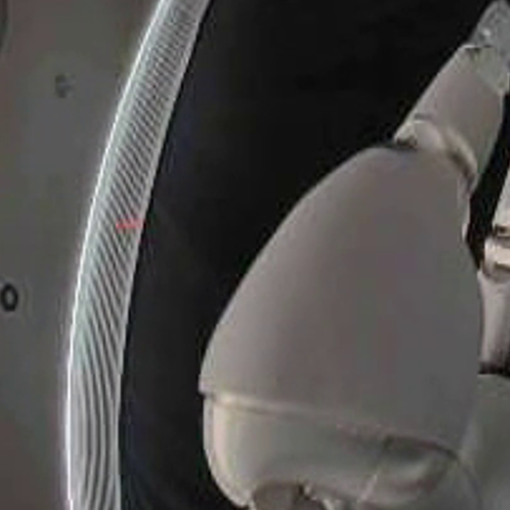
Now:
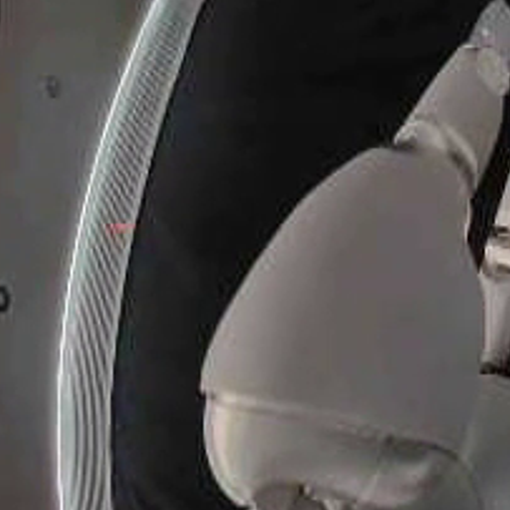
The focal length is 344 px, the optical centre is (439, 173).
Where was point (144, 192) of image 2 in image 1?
[150, 191]
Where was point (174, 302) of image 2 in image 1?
[180, 301]
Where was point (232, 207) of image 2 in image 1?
[238, 205]
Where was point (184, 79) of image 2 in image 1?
[190, 77]
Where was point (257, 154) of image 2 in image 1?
[263, 152]
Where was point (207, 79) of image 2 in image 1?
[212, 77]
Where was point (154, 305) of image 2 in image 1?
[160, 303]
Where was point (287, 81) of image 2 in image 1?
[292, 79]
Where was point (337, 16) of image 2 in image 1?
[342, 13]
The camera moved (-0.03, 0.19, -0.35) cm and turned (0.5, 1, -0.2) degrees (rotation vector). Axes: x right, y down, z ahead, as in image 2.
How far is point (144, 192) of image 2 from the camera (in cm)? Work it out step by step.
Match in image 1: (150, 191)
Lens distortion: too large to triangulate
Depth by eye ≈ 103.3 cm
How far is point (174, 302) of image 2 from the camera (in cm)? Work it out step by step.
Match in image 1: (180, 301)
Lens distortion: too large to triangulate
Depth by eye ≈ 85.7 cm
